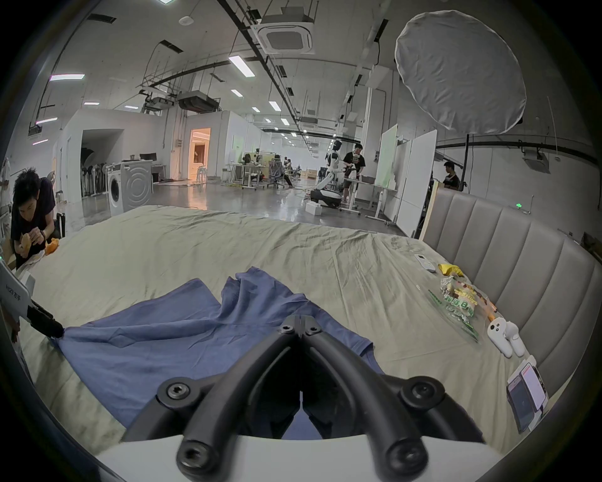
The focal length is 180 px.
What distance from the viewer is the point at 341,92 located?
17.213 ft

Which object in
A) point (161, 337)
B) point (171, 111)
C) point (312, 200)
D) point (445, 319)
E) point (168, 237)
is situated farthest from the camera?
point (171, 111)

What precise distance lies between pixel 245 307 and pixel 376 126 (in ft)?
20.84

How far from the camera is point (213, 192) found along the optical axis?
4433mm

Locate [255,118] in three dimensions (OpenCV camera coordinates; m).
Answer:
(-1.992, -5.358, 6.430)

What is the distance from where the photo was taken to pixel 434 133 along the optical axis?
69.16 inches

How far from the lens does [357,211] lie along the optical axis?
3.79m

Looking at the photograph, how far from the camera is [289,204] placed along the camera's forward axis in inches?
150.09

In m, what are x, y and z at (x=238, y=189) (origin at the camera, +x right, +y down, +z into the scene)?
(-1.942, -1.601, 5.141)

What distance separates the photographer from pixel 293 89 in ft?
18.39

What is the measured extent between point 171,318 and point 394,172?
170.72 inches

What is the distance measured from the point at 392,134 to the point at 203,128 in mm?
6868

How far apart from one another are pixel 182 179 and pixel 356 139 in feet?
24.06

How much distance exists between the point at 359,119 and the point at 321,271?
7.58 m

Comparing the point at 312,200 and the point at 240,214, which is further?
the point at 312,200

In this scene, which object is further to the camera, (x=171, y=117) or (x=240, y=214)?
(x=171, y=117)

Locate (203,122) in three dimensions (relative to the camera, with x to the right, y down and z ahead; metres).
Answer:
(-4.038, -4.874, 5.526)

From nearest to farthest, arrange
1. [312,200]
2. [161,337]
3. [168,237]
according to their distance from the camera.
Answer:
1. [161,337]
2. [168,237]
3. [312,200]

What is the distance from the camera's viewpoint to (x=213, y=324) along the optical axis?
0.28m

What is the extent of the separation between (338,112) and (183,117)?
6580mm

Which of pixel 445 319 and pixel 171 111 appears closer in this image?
pixel 445 319

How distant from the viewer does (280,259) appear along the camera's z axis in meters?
0.55

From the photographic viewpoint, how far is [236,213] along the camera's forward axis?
0.95m
